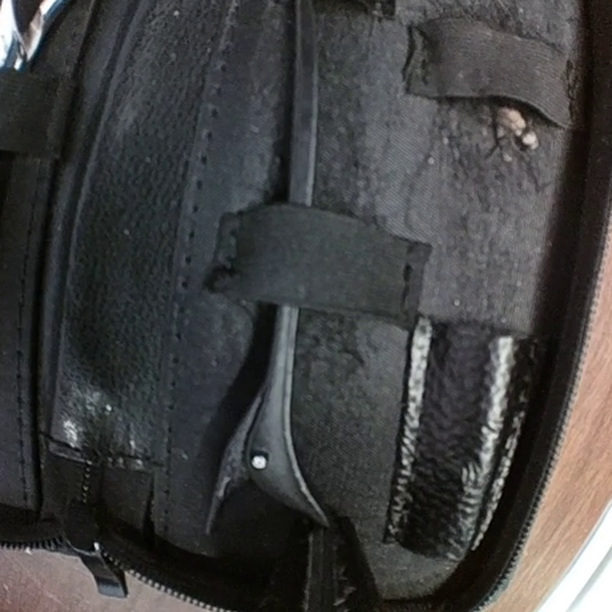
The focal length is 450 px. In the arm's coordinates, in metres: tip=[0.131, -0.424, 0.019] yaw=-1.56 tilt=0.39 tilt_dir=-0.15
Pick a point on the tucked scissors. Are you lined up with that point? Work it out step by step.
Tucked scissors: at (11, 49)
Spot straight below the gripper: (320, 528)
Offset right in the image ≈ -0.074 m
Offset up in the image ≈ 0.114 m
Image right, in the arm's axes = (cos(yaw), sin(yaw)) = (cos(-1.56), sin(-1.56)) = (0.011, -1.000)
Image up, in the arm's axes = (-sin(yaw), cos(yaw)) = (1.000, 0.011)
Move = offset right × image right + offset up × image up = -0.074 × (0.011, -1.000) + 0.114 × (1.000, 0.011) = (0.113, 0.075) m
Target = tip + move = (0.131, -0.424) + (0.113, 0.075) = (0.244, -0.349) m
Distance to move = √(0.113² + 0.075²) = 0.136 m
Lined up (within 0.02 m)? 0.136 ≥ 0.02, so no
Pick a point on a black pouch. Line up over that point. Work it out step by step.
Black pouch: at (296, 213)
Spot straight below the gripper: (320, 528)
Offset right in the image ≈ -0.005 m
Offset up in the image ≈ 0.071 m
Image right, in the arm's axes = (cos(yaw), sin(yaw)) = (cos(-1.56), sin(-1.56)) = (0.011, -1.000)
Image up, in the arm's axes = (-sin(yaw), cos(yaw)) = (1.000, 0.011)
Move = offset right × image right + offset up × image up = -0.005 × (0.011, -1.000) + 0.071 × (1.000, 0.011) = (0.071, 0.006) m
Target = tip + move = (0.131, -0.424) + (0.071, 0.006) = (0.202, -0.418) m
Distance to move = √(0.071² + 0.006²) = 0.071 m
Lined up already (within 0.02 m)? 0.071 ≥ 0.02, so no
